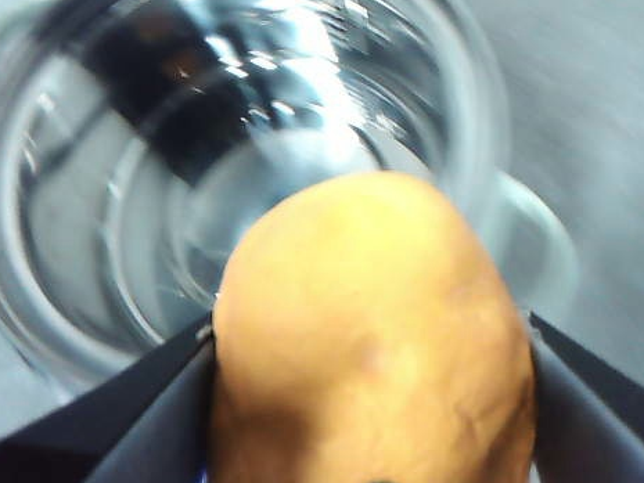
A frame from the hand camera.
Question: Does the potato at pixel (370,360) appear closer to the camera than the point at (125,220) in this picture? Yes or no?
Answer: yes

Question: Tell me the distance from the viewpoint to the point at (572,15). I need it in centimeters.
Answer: 41.2 cm from the camera.

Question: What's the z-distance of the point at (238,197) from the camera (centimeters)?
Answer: Looks like 38.1 cm.

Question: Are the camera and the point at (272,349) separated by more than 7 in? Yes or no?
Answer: no

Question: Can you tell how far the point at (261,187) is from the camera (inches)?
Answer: Estimated at 15.0 in.

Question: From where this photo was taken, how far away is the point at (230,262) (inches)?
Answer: Roughly 4.4 in from the viewpoint.

